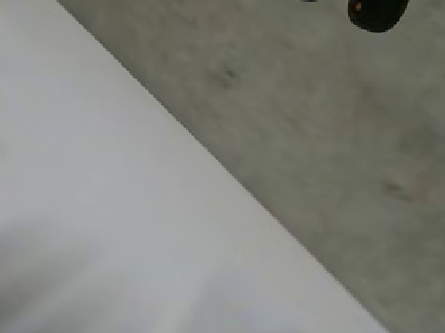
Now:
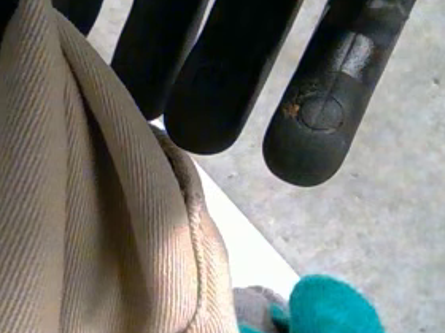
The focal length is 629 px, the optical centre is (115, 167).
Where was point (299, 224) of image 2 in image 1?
[402, 286]
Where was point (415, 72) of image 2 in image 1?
out of view
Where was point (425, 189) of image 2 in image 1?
out of view
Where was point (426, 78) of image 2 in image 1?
out of view
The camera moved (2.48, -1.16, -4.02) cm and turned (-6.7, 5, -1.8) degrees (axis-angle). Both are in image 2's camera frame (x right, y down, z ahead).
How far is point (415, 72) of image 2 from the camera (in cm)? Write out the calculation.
In image 1: out of view, so can't triangulate
Depth ≈ 63.1 cm
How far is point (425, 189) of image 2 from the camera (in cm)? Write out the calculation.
In image 1: out of view, so can't triangulate
Depth ≈ 65.5 cm
